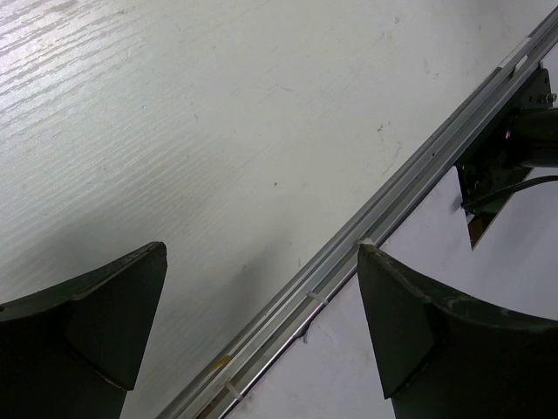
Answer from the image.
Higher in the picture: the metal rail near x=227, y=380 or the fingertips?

The fingertips

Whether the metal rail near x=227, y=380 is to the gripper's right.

No

